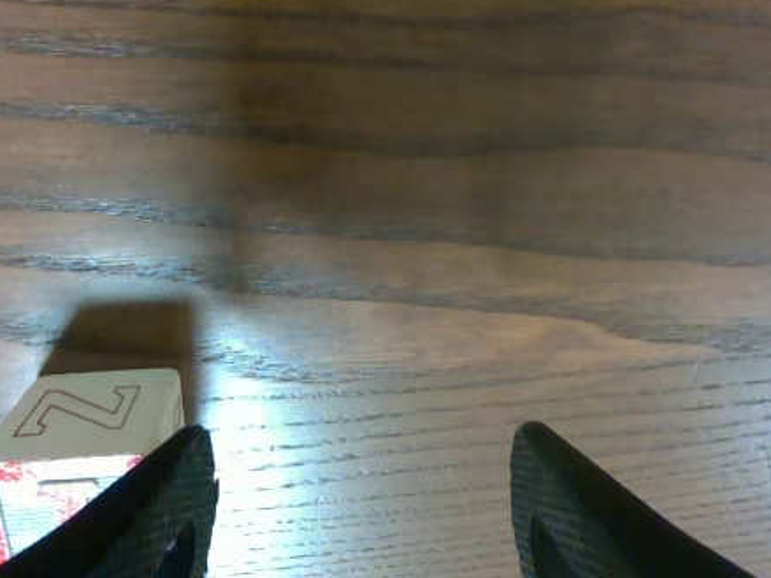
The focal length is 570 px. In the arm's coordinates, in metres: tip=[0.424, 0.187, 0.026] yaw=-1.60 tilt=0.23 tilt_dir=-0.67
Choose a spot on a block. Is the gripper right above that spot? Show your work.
Block: pixel (88, 420)
Spot straight below the gripper: (333, 376)
Error right in the image: about -0.048 m
Error up in the image: about 0.002 m
Image right, in the arm's axes = (cos(yaw), sin(yaw)) = (cos(-1.60), sin(-1.60)) = (-0.029, -1.000)
Image up, in the arm's axes = (-sin(yaw), cos(yaw)) = (1.000, -0.029)
Move = error right * image right + error up * image up = -0.048 * (-0.029, -1.000) + 0.002 * (1.000, -0.029) = (0.003, 0.048) m
New position = tip + move = (0.424, 0.187) + (0.003, 0.048) = (0.427, 0.235) m
Distance to move = sqrt(0.003^2 + 0.048^2) = 0.048 m
Lined up (within 0.02 m)? 0.048 >= 0.02, so no
